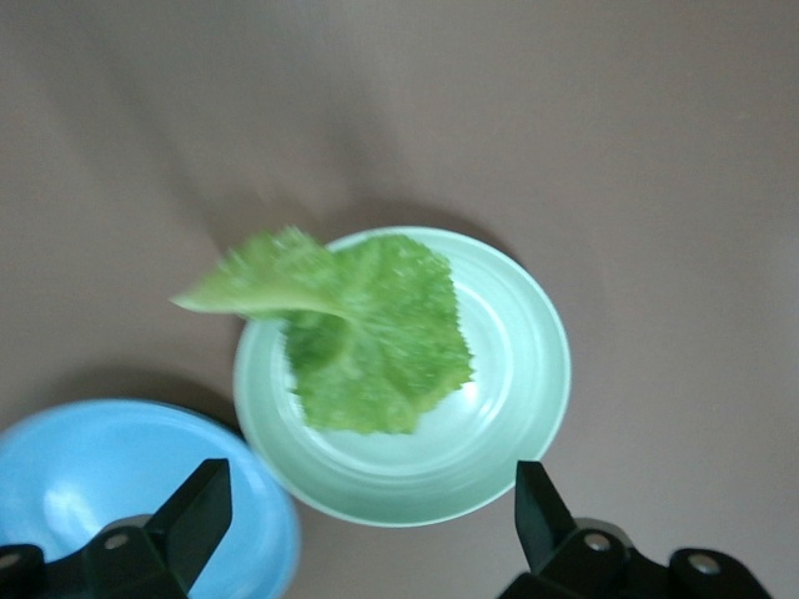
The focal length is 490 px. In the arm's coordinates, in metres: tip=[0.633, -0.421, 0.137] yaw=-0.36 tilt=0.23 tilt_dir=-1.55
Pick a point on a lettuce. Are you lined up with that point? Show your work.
Lettuce: pixel (376, 346)
Going straight down, the gripper lands at: (366, 349)
Offset right in the picture ≈ 0.006 m
Offset up in the picture ≈ 0.001 m
Picture right, in the arm's axes = (cos(yaw), sin(yaw)) = (cos(-0.36), sin(-0.36)) = (0.936, -0.352)
Picture up, in the arm's axes = (-sin(yaw), cos(yaw)) = (0.352, 0.936)
Move = offset right × picture right + offset up × picture up = 0.006 × (0.936, -0.352) + 0.001 × (0.352, 0.936) = (0.006, -0.001) m
New position = tip + move = (0.633, -0.421) + (0.006, -0.001) = (0.639, -0.422) m
Distance to move = √(0.006² + (-0.001)²) = 0.006 m
Lined up (within 0.02 m)? 0.006 < 0.02, so yes
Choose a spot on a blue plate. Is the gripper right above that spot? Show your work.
Blue plate: pixel (88, 464)
Going straight down, the gripper lands at: (366, 349)
Offset right in the picture ≈ -0.182 m
Offset up in the picture ≈ -0.078 m
Picture right, in the arm's axes = (cos(yaw), sin(yaw)) = (cos(-0.36), sin(-0.36)) = (0.936, -0.352)
Picture up, in the arm's axes = (-sin(yaw), cos(yaw)) = (0.352, 0.936)
Move = offset right × picture right + offset up × picture up = -0.182 × (0.936, -0.352) + (-0.078) × (0.352, 0.936) = (-0.198, -0.009) m
New position = tip + move = (0.633, -0.421) + (-0.198, -0.009) = (0.435, -0.430) m
Distance to move = √((-0.198)² + (-0.009)²) = 0.198 m
Lined up (within 0.02 m)? 0.198 ≥ 0.02, so no
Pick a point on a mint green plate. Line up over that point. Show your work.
Mint green plate: pixel (431, 474)
Going straight down, the gripper lands at: (366, 349)
Offset right in the picture ≈ 0.040 m
Offset up in the picture ≈ -0.097 m
Picture right, in the arm's axes = (cos(yaw), sin(yaw)) = (cos(-0.36), sin(-0.36)) = (0.936, -0.352)
Picture up, in the arm's axes = (-sin(yaw), cos(yaw)) = (0.352, 0.936)
Move = offset right × picture right + offset up × picture up = 0.040 × (0.936, -0.352) + (-0.097) × (0.352, 0.936) = (0.003, -0.105) m
New position = tip + move = (0.633, -0.421) + (0.003, -0.105) = (0.636, -0.526) m
Distance to move = √(0.003² + (-0.105)²) = 0.105 m
Already lined up (within 0.02 m)? 0.105 ≥ 0.02, so no
